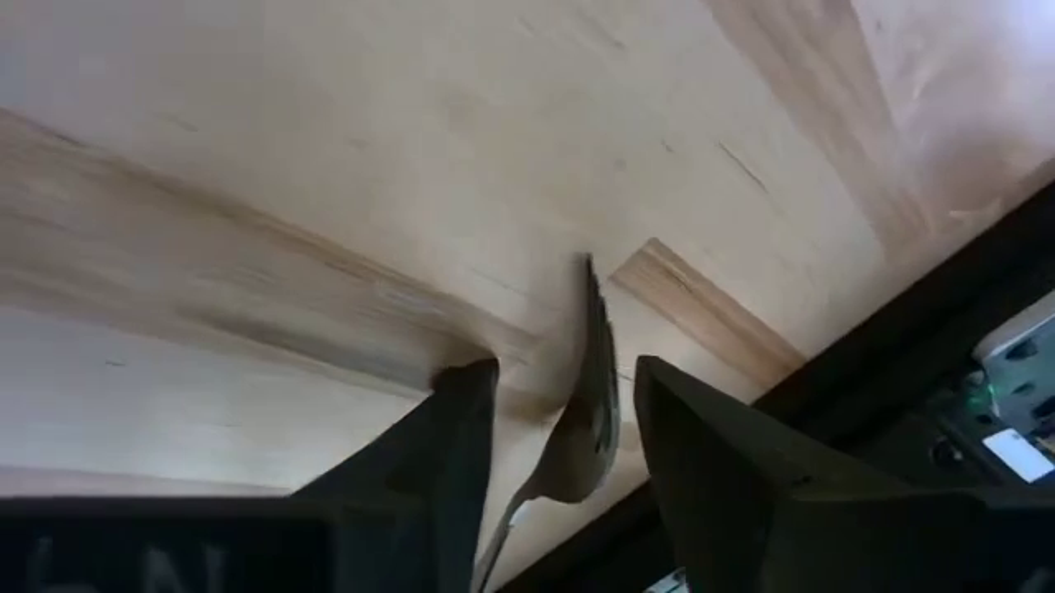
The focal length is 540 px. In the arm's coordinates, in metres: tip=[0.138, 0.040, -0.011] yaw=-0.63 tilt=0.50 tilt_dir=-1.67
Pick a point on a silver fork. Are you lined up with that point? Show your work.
Silver fork: pixel (579, 420)
Spot straight below the gripper: (576, 382)
Error right in the image ≈ -0.001 m
Error up in the image ≈ -0.005 m
Image right, in the arm's axes = (cos(yaw), sin(yaw)) = (cos(-0.63), sin(-0.63)) = (0.808, -0.589)
Image up, in the arm's axes = (-sin(yaw), cos(yaw)) = (0.589, 0.808)
Move = error right × image right + error up × image up = -0.001 × (0.808, -0.589) + (-0.005) × (0.589, 0.808) = (-0.004, -0.003) m
Goal = tip + move = (0.138, 0.040) + (-0.004, -0.003) = (0.134, 0.037) m
Distance to move = √((-0.004)² + (-0.003)²) = 0.005 m
Lined up (within 0.02 m)? 0.005 < 0.02, so yes
